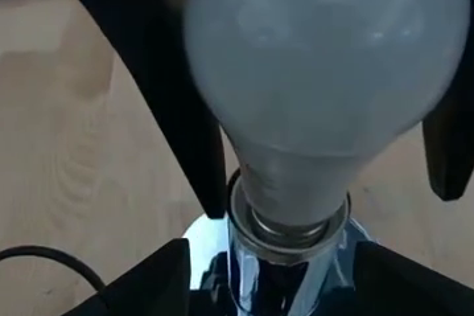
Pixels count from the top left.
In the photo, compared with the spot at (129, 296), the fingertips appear higher.
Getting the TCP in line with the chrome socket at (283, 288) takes 0.8 cm to the right and 2.8 cm down.
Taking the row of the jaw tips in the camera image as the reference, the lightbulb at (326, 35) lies above it.
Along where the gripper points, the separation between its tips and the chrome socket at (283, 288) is 2.6 cm.
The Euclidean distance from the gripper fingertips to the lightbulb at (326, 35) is 6.0 cm.
